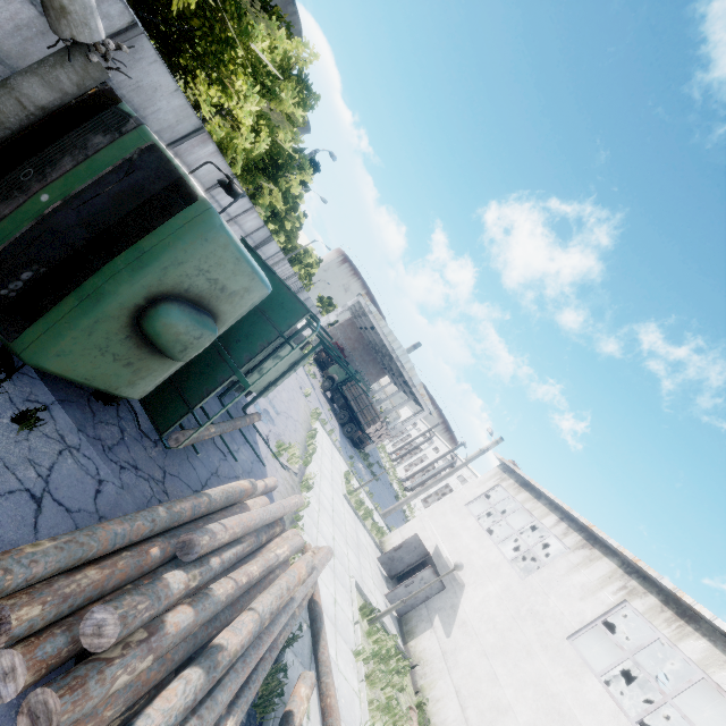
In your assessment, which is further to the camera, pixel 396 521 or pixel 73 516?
pixel 396 521

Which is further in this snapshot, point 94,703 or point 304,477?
point 304,477

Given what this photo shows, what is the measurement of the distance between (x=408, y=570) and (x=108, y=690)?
17.7 m

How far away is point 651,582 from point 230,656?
12376 millimetres

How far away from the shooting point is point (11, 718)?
9.46 feet

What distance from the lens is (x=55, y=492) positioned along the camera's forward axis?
4.28 meters

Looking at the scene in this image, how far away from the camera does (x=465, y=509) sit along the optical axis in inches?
713

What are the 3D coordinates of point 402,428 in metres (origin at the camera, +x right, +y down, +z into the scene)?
(3.89, 6.49, 36.12)

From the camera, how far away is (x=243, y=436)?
9891mm

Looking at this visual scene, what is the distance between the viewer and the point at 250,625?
14.5ft

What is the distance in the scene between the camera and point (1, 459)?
12.9ft

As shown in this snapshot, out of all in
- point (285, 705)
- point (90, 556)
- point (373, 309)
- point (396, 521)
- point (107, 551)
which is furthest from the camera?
point (373, 309)

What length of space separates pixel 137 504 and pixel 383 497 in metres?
29.5

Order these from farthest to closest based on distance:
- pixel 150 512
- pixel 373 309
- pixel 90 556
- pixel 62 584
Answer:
1. pixel 373 309
2. pixel 150 512
3. pixel 90 556
4. pixel 62 584

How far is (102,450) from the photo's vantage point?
5.32m

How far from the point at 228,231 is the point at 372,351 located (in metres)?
51.5

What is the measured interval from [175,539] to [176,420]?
2.16m

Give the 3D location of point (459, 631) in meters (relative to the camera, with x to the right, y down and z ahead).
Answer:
(3.35, 9.27, 12.55)

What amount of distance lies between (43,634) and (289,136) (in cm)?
2075

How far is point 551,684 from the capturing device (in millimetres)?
9766

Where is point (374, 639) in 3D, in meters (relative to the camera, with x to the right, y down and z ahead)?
(0.35, 8.12, 10.67)

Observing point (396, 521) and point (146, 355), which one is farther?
point (396, 521)

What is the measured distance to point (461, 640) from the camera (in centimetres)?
1223
